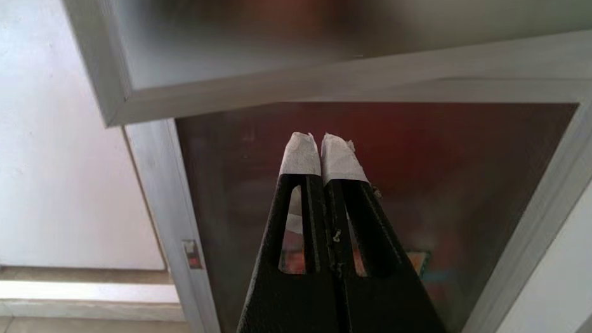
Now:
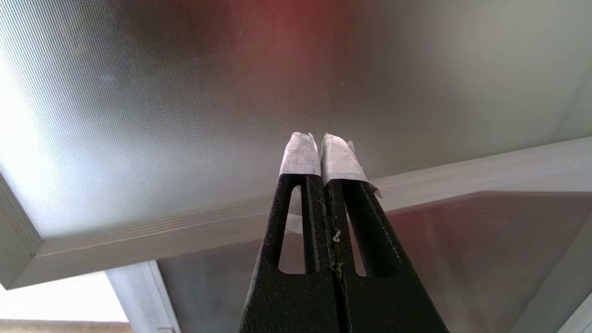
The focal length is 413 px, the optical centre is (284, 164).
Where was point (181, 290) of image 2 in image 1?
[202, 201]
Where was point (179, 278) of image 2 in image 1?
[202, 189]
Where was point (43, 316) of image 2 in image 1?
[71, 263]
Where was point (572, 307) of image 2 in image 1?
[518, 215]
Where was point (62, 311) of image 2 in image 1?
[89, 257]
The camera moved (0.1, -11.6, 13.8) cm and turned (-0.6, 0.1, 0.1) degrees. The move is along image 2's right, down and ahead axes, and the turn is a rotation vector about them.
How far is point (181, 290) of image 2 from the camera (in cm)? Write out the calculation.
Match in image 1: (202, 201)
Lens distortion: small
Without the rotation = (202, 201) rotated by (0.6, -0.1, -0.1) degrees = (201, 197)
Shift in y = 197 − 290 = -93 px
Pixels from centre = 197 − 164 = 33 px
Depth = (focal length × move down − pixels from centre × move ahead) / shift = (413 × (-11.6) − 33 × 13.8) / (-93) = (-4790.8 − 455.4) / (-93) = -5246.2 / (-93) = 56.4 cm
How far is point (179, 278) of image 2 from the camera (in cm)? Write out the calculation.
Match in image 1: (202, 189)
Lens distortion: small
Without the rotation = (202, 189) rotated by (0.6, -0.1, -0.1) degrees = (201, 185)
Shift in y = 185 − 278 = -93 px
Pixels from centre = 185 − 164 = 21 px
Depth = (focal length × move down − pixels from centre × move ahead) / shift = (413 × (-11.6) − 21 × 13.8) / (-93) = (-4790.8 − 289.8) / (-93) = -5080.6 / (-93) = 54.6 cm
